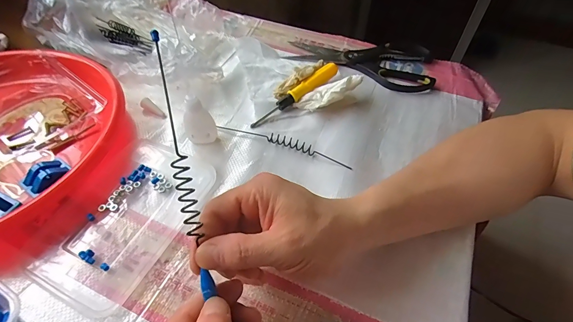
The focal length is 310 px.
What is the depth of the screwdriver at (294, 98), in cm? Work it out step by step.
Opposite edges: (251, 128), (337, 65)
Real size across the view ≈ 13.8 cm
Size in pixels = √((337 − 251)² + (128 − 65)²) = 107 px
Distance from the camera = focal length × real size ÷ size in pixels = 310 × 13.8 ÷ 107 = 40.0 cm
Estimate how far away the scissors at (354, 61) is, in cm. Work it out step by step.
Opposite edges: (282, 57), (431, 59)
Real size across the view ≈ 22.6 cm
Size in pixels = √((431 − 282)² + (59 − 57)²) = 149 px
Distance from the camera = focal length × real size ÷ size in pixels = 310 × 22.6 ÷ 149 = 47.0 cm
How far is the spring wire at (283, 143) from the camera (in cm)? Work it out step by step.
Opposite edges: (216, 125), (351, 168)
Real size across the view ≈ 16.6 cm
Size in pixels = √((351 − 216)² + (168 − 125)²) = 142 px
Distance from the camera = focal length × real size ÷ size in pixels = 310 × 16.6 ÷ 142 = 36.2 cm
